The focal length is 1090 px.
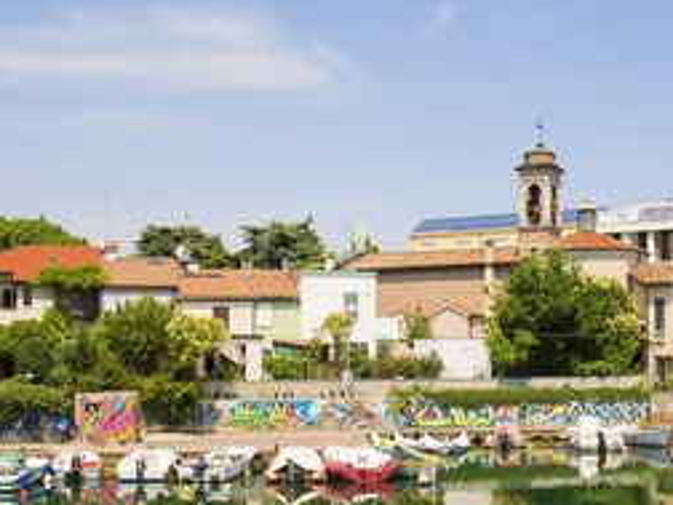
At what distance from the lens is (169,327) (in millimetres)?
52570

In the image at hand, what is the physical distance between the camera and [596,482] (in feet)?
142

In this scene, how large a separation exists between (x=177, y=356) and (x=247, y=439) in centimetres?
517

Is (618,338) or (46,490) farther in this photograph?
(618,338)

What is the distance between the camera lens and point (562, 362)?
2296 inches

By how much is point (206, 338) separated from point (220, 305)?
840cm

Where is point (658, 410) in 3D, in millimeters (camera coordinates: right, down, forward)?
(17450, 8554, 57130)

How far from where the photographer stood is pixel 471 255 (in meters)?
67.9

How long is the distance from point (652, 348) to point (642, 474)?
55.8 feet

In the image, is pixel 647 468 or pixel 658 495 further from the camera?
pixel 647 468

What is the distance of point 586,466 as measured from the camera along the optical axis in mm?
47979

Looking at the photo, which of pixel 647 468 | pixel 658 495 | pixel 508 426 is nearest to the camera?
pixel 658 495

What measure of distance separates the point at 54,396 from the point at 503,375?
76.8 feet

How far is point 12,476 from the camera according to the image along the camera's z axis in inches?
1674

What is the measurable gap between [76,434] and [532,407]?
23.3 m

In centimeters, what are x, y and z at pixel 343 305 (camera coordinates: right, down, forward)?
(44, 313, 6308)

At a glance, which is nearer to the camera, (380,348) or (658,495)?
(658,495)

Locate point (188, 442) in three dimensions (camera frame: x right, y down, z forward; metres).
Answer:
(-6.71, 8.71, 50.21)

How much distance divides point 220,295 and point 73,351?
11316 mm

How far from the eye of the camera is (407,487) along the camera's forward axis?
4225cm

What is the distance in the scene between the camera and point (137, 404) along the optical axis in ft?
168

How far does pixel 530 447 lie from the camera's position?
5454cm

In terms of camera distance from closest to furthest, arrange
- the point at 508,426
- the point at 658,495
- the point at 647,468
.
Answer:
the point at 658,495 → the point at 647,468 → the point at 508,426
